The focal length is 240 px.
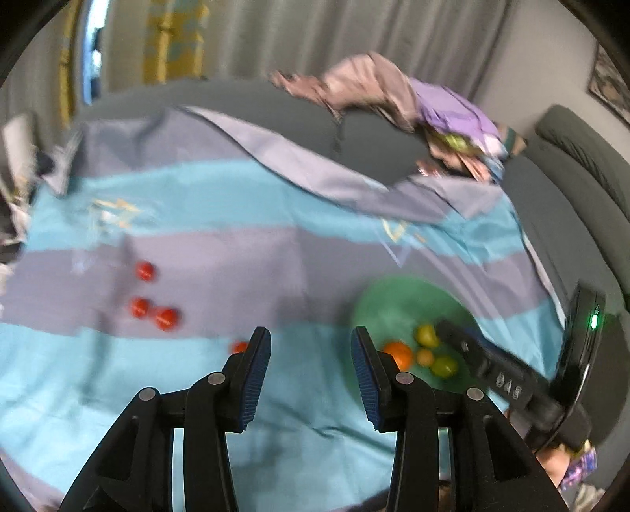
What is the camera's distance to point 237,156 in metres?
0.478

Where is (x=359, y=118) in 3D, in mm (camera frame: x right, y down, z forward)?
(115, -381, 520)

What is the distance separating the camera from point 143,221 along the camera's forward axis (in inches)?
13.93

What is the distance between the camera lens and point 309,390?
236mm

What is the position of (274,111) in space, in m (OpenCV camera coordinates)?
(-0.090, -0.362, 0.465)

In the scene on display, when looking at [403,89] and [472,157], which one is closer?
[403,89]

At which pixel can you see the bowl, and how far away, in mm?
(393, 291), 311 mm

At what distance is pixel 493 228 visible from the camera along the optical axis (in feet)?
1.775

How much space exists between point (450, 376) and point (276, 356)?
0.245m

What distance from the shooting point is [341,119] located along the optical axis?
0.517 m

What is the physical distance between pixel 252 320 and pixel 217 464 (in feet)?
0.868

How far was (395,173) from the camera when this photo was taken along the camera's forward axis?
1.912ft

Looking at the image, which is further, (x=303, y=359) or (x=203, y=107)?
(x=203, y=107)

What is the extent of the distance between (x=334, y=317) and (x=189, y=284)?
0.680 feet

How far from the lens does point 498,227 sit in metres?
0.537

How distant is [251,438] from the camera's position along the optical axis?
190 mm

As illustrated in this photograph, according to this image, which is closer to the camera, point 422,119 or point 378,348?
point 378,348

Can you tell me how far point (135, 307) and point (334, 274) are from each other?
0.951 ft
